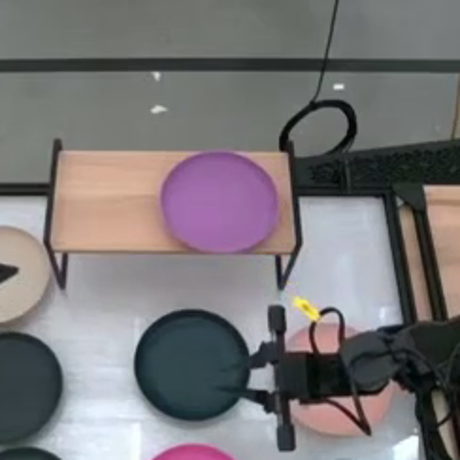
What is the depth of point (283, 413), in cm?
74.3
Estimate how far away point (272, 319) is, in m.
0.75
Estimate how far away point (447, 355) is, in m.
0.71
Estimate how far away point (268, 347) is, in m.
0.75
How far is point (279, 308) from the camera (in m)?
0.75
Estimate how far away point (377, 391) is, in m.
0.73
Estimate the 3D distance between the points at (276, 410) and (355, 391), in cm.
9.8
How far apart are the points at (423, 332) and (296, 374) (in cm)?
17.7
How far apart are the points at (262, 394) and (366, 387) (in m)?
0.12
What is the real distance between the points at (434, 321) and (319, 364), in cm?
14.9
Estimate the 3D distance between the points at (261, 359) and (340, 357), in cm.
9.6
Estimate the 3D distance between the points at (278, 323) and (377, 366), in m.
0.14
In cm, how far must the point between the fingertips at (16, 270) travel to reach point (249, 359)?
36.0
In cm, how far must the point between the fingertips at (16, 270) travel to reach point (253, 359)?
36.5
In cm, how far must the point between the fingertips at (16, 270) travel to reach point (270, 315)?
37.2
